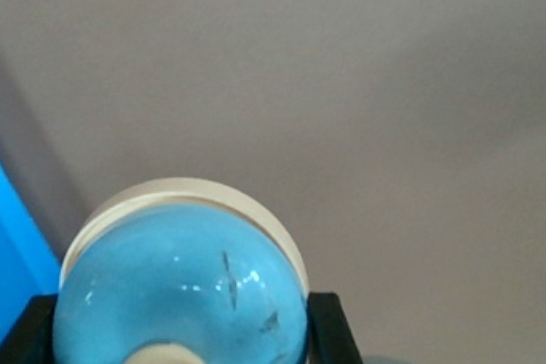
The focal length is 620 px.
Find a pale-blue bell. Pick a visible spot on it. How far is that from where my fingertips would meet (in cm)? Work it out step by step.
Where the fingertips would meet: at (183, 319), depth ≈ 16.4 cm
Pale-blue bell: at (179, 332), depth ≈ 12.2 cm
Forward = object depth − fingertip depth = 12.2 − 16.4 = -4.2 cm
Right of the fingertips ≈ 0.2 cm
Down from the fingertips ≈ -1.3 cm
Distance = √(forward² + right² + down²) = √((-4.2)² + 0.2² + (-1.3)²) = 4.4 cm
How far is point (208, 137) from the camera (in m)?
0.327
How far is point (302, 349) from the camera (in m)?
0.135
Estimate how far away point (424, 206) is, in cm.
32.5
